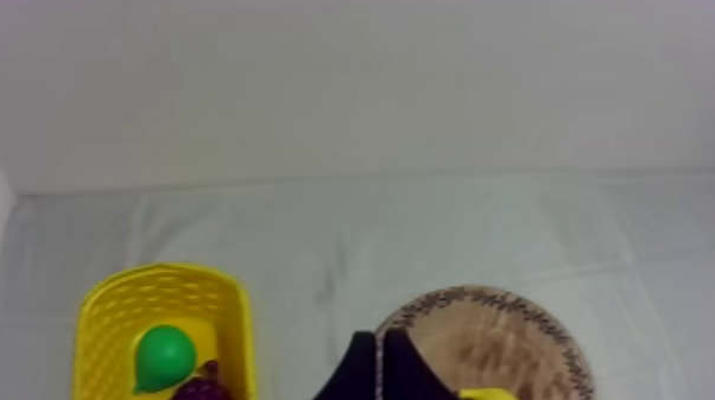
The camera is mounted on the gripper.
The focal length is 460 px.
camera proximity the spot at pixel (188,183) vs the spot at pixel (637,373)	the spot at pixel (637,373)
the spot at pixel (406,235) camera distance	67.1 centimeters
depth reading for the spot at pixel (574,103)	65.7 centimeters
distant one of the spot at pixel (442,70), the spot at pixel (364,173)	the spot at pixel (364,173)
